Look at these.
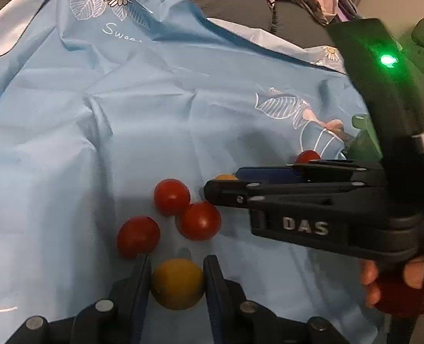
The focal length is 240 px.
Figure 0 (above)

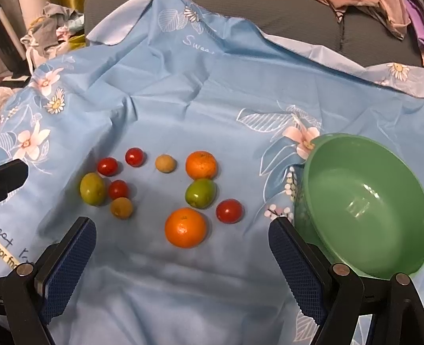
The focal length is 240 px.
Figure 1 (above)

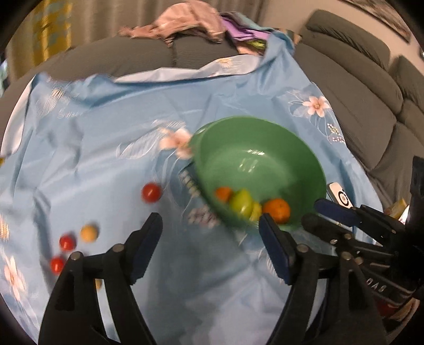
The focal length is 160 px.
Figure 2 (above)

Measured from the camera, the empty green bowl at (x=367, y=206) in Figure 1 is 12.3 in away.
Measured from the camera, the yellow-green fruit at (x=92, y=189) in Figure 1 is 11.0 in away.
